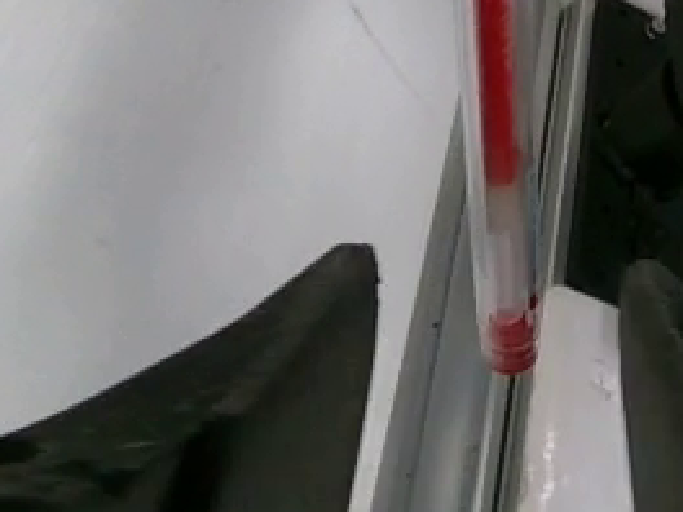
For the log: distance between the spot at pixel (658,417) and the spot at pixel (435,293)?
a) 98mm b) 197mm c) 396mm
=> c
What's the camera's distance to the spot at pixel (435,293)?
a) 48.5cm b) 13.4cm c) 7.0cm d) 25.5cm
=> a
